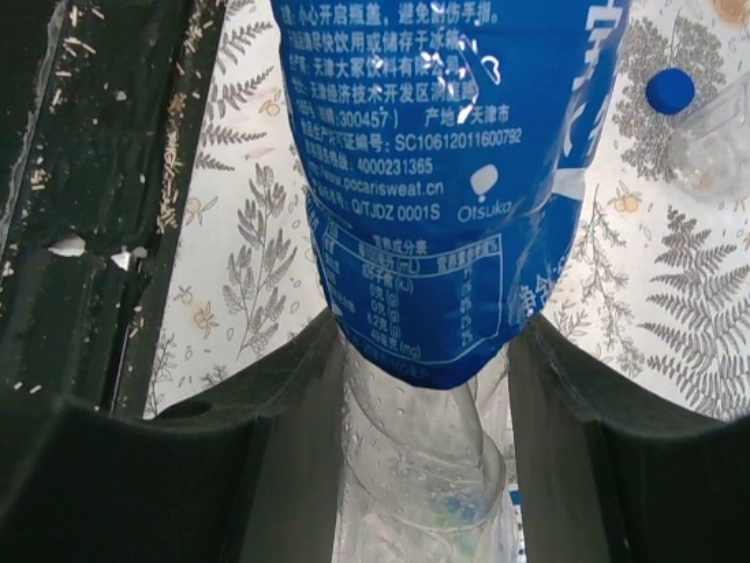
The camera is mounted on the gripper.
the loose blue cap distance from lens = 35.7 cm
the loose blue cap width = 3.2 cm
